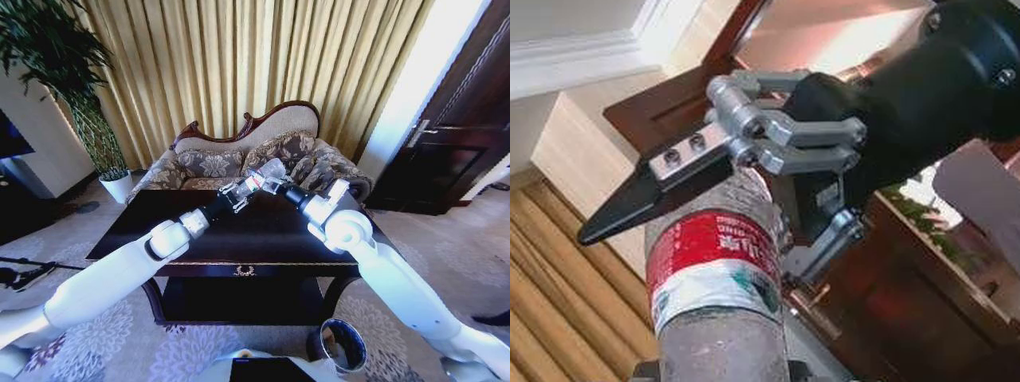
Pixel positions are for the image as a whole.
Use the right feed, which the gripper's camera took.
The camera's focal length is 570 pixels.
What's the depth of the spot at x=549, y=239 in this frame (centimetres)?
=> 194.6 cm.
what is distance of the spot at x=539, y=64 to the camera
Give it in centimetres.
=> 142.5 cm.
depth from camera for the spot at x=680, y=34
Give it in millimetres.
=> 1729 mm.
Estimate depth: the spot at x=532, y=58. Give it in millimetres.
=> 1409 mm.
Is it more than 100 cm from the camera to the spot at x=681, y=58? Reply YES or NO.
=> YES.
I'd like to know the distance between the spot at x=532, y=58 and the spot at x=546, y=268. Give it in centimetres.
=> 77.4 cm.
